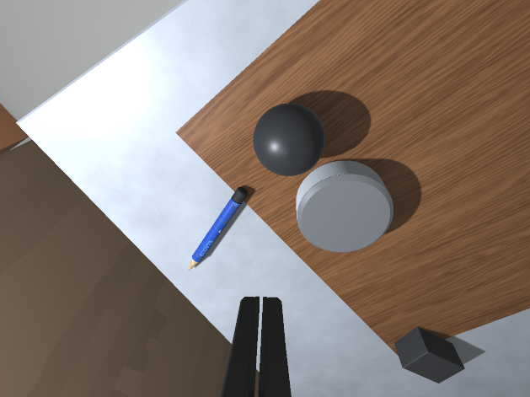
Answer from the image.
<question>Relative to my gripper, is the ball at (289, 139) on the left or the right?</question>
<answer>right</answer>
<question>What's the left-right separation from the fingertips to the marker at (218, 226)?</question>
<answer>2.1 inches to the left</answer>
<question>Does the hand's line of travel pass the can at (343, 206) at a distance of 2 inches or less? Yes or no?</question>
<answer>no</answer>
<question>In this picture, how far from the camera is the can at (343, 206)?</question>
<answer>10.2 inches</answer>
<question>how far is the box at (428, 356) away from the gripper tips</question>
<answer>14.3 inches</answer>
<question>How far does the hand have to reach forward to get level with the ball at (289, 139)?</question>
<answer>5.3 inches</answer>
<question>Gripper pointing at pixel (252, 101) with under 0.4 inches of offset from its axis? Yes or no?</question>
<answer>no</answer>
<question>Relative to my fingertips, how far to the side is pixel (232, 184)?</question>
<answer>1.5 inches to the left</answer>
